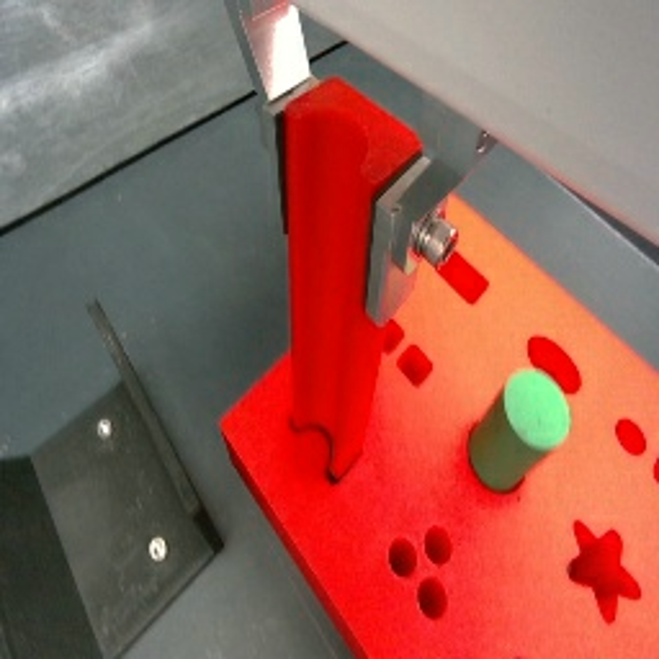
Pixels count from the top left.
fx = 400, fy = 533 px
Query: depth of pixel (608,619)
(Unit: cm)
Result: 20.7
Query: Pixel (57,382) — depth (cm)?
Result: 29.7
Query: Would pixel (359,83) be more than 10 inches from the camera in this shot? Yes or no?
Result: Yes.
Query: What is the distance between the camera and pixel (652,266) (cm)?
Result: 36.9
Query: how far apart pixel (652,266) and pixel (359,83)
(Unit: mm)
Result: 330
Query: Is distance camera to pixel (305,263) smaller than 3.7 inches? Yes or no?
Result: No.
